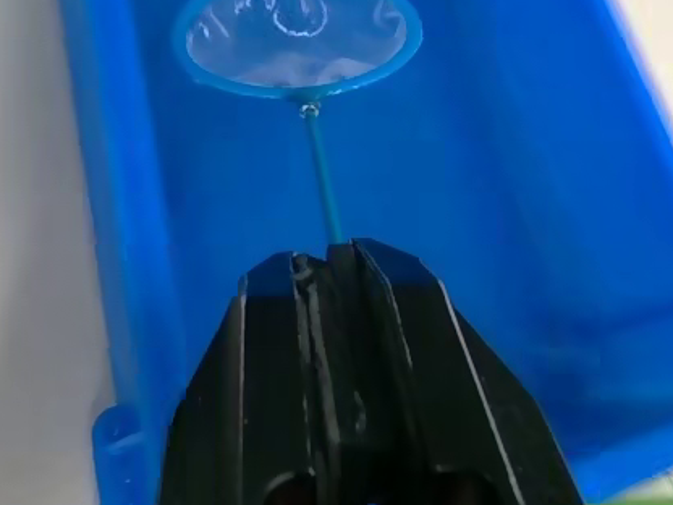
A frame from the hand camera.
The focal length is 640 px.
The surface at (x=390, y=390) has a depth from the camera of 0.065 meters.
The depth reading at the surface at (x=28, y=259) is 0.188 meters.
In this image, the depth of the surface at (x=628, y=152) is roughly 0.234 meters.
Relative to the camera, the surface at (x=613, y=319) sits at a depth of 0.248 meters.
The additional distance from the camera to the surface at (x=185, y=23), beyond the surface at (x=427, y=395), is 0.116 meters.
